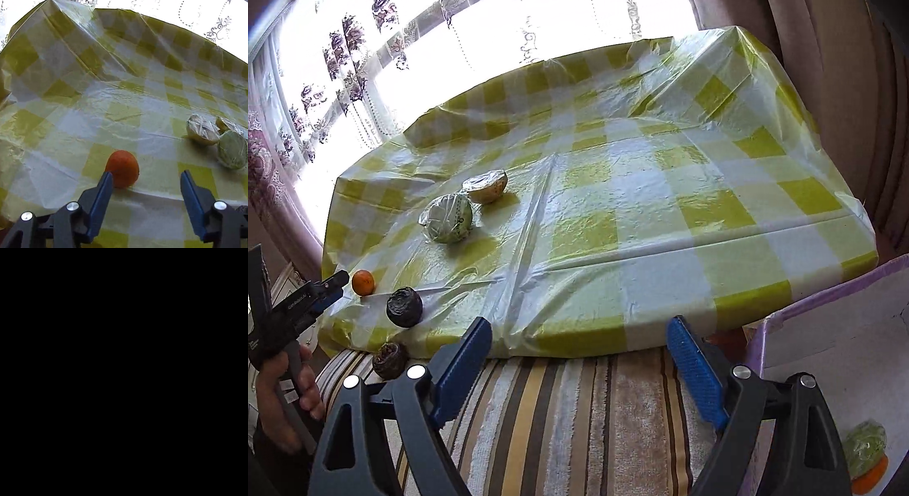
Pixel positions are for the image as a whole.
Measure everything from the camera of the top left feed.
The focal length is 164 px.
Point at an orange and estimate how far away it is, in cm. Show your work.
Pixel: (122, 168)
Edges: (112, 152), (132, 184)
Size in the image = √((132 − 112)² + (184 − 152)²) = 38 px
Actual size ≈ 3.7 cm
Depth = focal length × actual size ÷ size in the image = 164 × 3.7 ÷ 38 = 16.0 cm
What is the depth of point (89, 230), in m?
0.064
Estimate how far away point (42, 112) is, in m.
0.189
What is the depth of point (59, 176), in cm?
13.4
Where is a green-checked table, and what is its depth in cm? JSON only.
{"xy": [121, 97], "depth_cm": 31.0}
